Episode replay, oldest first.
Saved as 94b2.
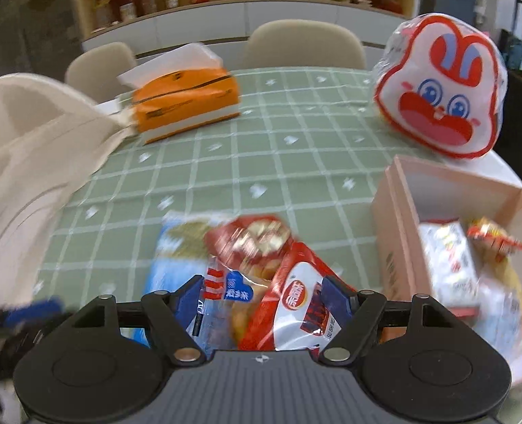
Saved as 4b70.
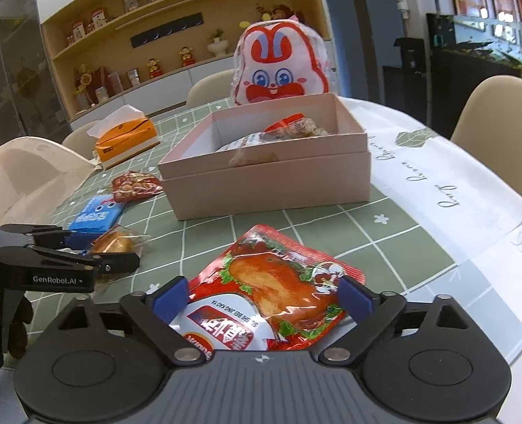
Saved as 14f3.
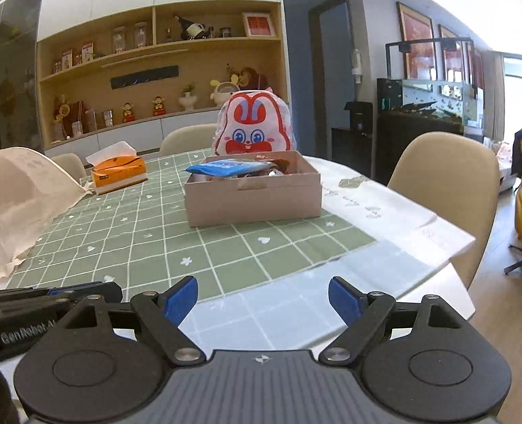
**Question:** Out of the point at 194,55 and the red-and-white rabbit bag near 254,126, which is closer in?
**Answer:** the red-and-white rabbit bag near 254,126

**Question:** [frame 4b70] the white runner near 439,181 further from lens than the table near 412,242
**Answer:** yep

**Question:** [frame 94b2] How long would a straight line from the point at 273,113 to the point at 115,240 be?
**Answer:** 0.287 metres

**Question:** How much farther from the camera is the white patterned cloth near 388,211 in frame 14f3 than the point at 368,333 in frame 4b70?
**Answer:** 0.311 metres

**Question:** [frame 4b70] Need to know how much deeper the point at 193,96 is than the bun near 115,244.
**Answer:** 0.698 metres

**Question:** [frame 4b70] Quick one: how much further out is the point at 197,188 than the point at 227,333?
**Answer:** 0.132 metres

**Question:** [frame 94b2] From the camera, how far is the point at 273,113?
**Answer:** 0.373 metres

